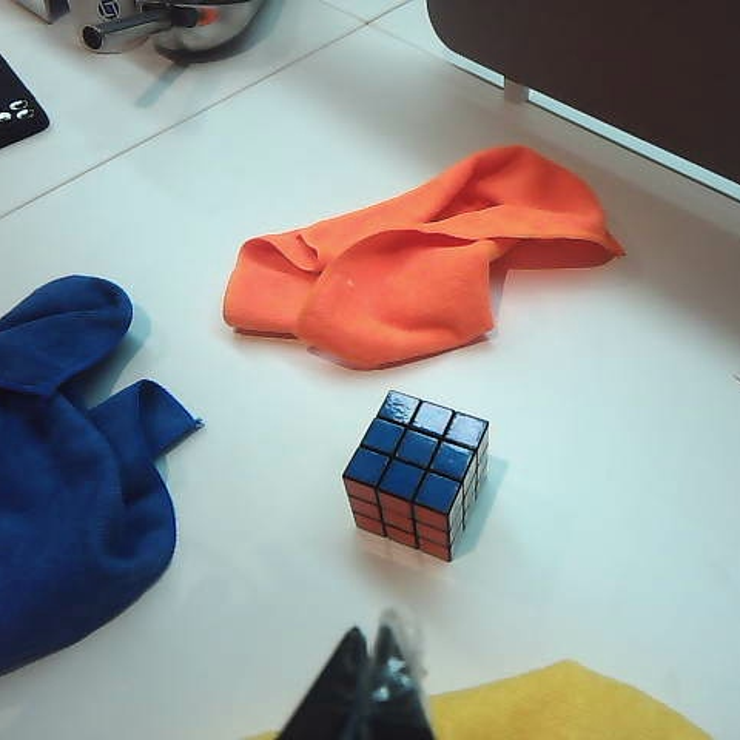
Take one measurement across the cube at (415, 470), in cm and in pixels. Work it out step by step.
Actual size ≈ 7.8 cm
Endpoints: (390, 538), (440, 405)
Size in pixels = √((440 − 390)² + (538 − 405)²) = 142 px
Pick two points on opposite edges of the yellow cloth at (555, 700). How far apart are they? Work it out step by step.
Actual size ≈ 9.8 cm
Endpoints: (430, 700), (655, 700)
Size in pixels = 655 − 430 = 225 px
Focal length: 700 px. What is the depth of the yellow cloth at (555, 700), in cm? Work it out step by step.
Depth = focal length × actual size / size in pixels = 700 × 9.8 / 225 = 30.5 cm
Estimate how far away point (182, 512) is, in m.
0.400
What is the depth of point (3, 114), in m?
0.631
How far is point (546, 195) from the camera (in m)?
0.519
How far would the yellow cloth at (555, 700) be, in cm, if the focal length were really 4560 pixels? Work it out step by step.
Depth = focal length × actual size / size in pixels = 4560 × 9.8 / 225 = 198.6 cm
